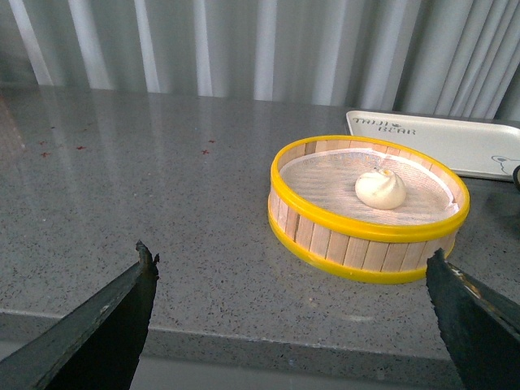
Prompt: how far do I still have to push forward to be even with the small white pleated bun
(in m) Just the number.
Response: 0.248

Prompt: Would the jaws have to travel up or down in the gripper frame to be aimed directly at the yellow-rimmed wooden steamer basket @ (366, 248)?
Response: down

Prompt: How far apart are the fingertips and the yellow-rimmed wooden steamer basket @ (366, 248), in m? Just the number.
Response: 0.219

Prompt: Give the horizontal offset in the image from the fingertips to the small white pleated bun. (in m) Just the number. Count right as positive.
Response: 0.131

